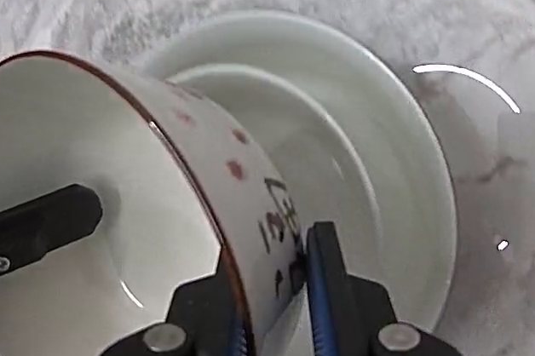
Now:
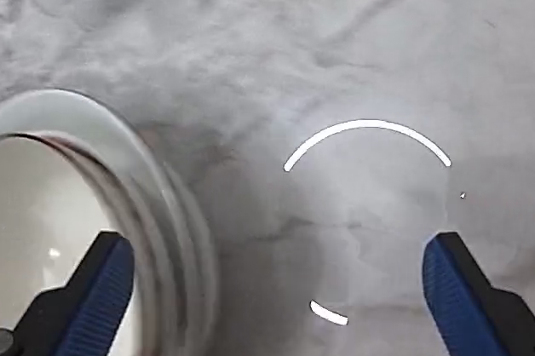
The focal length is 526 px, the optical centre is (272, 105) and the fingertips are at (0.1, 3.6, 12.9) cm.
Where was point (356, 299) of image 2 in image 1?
out of view
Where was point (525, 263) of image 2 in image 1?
out of view
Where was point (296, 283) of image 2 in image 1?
[507, 224]
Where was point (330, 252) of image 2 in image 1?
out of view
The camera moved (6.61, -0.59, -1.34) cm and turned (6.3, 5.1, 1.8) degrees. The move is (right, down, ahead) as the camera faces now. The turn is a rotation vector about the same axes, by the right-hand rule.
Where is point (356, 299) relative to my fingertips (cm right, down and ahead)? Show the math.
In image 1: out of view, so can't triangulate
Depth ≈ 18.9 cm
Right of the camera ≈ 3.2 cm
Down from the camera ≈ 7.4 cm
Offset = (right, down, depth) − fingertips = (3.2, 7.4, 18.9) − (0.1, 3.6, 12.9) = (3.1, 3.8, 6.0) cm
Between the fingers? no
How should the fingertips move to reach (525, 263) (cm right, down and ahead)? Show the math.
In image 1: out of view, so can't triangulate
Depth ≈ 16.6 cm
Right of the camera ≈ 9.0 cm
Down from the camera ≈ 5.7 cm
Offset = (right, down, depth) − fingertips = (9.0, 5.7, 16.6) − (0.1, 3.6, 12.9) = (8.9, 2.1, 3.7) cm
Between the fingers? no
